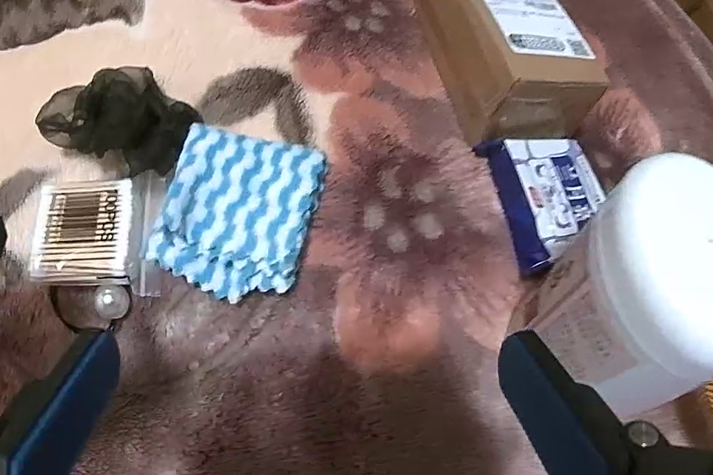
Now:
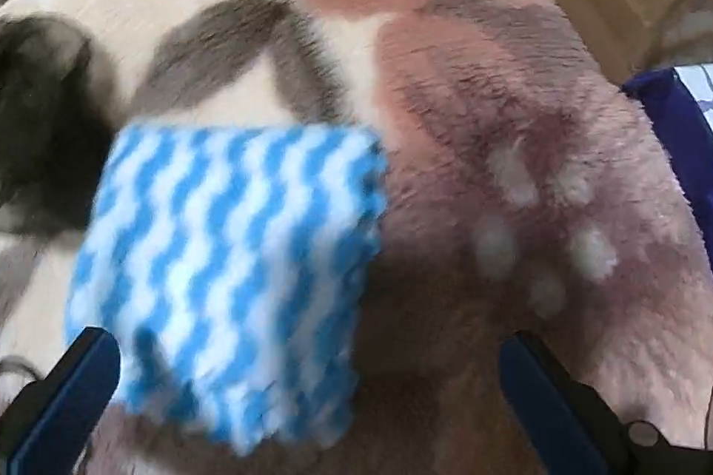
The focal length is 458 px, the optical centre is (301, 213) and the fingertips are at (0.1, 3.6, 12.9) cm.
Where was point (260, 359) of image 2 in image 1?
[257, 247]
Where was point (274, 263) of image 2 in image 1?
[271, 203]
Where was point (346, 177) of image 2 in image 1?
[309, 172]
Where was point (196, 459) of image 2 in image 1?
[199, 316]
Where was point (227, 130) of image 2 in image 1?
[253, 138]
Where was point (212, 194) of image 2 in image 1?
[244, 167]
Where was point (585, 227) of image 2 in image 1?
[425, 213]
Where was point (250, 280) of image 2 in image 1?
[258, 210]
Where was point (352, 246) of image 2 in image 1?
[307, 202]
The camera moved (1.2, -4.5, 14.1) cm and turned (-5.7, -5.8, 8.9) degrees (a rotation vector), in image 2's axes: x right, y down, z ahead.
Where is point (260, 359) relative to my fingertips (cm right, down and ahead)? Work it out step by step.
Same point in image 1: (257, 247)
Lens distortion: small
With the camera's turn undone = (257, 247) rotated by (5.7, 5.8, -8.9) degrees = (306, 204)
Disparity in y = 204 - 359 = -155 px
Pixels from centre = 204 - 213 = -9 px
Depth = (focal length × move down - pixels from centre × move ahead) / disparity = (458 × (-4.5) - (-9) × 14.1) / (-155) = (-2061 - (-126.9)) / (-155) = -1934.1 / (-155) = 12.5 cm
Right of the camera ≈ -1.2 cm
Down from the camera ≈ 4.2 cm
Offset = (right, down, depth) - fingertips = (-1.2, 4.2, 12.5) - (0.1, 3.6, 12.9) = (-1.3, 0.6, -0.4) cm
Between the fingers? yes
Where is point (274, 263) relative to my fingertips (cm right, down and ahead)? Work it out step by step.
Same point in image 1: (271, 203)
Lens distortion: small
With the camera's turn undone = (271, 203) rotated by (5.7, 5.8, -8.9) degrees = (312, 159)
Disparity in y = 159 - 263 = -104 px
Pixels from centre = 159 - 213 = -54 px
Depth = (focal length × move down - pixels from centre × move ahead) / disparity = (458 × (-4.5) - (-54) × 14.1) / (-104) = (-2061 - (-761.4)) / (-104) = -1299.6 / (-104) = 12.5 cm
Right of the camera = (x - centre x) × depth / focal length = (274 - 301) × 12.5 / 458 = -0.7 cm
Down from the camera = (y - centre y) × depth / focal length = (263 - 213) × 12.5 / 458 = 1.4 cm
Offset = (right, down, depth) - fingertips = (-0.7, 1.4, 12.5) - (0.1, 3.6, 12.9) = (-0.8, -2.2, -0.4) cm
Between the fingers? no
